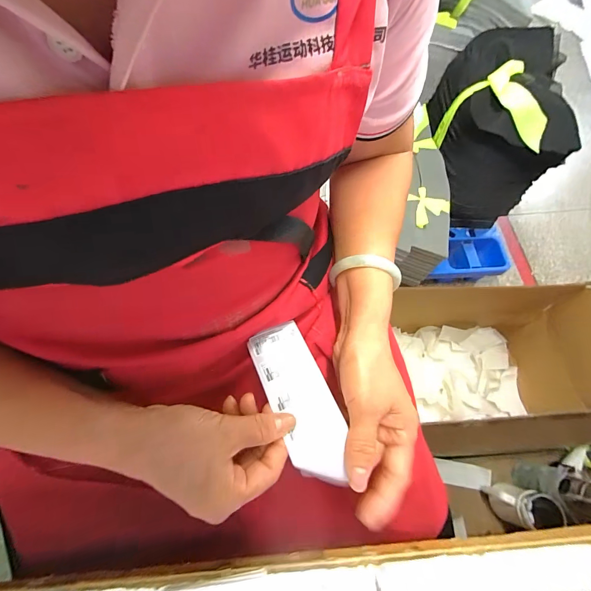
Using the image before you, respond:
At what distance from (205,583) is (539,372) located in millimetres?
1039

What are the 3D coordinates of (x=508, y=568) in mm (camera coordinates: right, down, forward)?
(166, 214, 259)

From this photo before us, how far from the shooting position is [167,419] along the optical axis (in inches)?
8.58

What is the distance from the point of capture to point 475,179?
914 millimetres

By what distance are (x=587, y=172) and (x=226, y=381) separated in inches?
73.92

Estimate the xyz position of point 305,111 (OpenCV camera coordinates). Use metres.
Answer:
(0.005, -0.103, 0.170)

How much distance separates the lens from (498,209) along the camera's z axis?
1.040 m

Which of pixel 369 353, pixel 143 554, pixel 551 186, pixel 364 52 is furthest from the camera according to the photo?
pixel 551 186

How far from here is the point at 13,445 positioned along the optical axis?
19.4 centimetres

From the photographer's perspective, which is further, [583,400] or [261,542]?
[583,400]

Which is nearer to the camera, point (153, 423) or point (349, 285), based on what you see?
point (153, 423)

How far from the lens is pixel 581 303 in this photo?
2.565 ft

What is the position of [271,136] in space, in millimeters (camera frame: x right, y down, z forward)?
(-14, -88, 168)

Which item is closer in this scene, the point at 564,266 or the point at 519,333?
the point at 519,333

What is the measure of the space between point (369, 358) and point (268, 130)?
18.6 cm

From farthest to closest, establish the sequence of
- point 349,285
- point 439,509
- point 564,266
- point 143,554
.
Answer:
point 564,266 > point 143,554 > point 439,509 > point 349,285

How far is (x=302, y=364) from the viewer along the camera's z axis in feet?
0.919

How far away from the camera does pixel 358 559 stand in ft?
0.841

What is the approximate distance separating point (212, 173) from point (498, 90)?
920 mm

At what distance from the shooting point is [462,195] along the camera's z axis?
0.971 meters

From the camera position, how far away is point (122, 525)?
0.395 m

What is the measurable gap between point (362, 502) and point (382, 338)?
130 millimetres

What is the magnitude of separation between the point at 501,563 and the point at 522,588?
19mm
